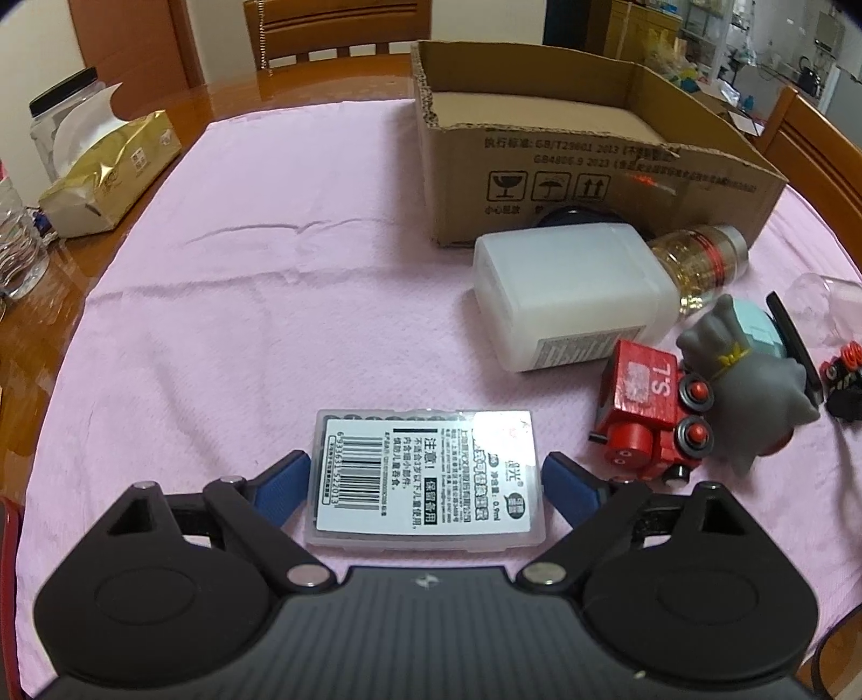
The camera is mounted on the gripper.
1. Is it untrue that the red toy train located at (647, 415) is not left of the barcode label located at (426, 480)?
no
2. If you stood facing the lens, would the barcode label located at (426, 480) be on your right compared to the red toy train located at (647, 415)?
yes
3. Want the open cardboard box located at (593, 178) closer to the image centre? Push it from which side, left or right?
right
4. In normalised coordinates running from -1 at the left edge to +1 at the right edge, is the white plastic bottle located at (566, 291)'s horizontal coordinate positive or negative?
positive
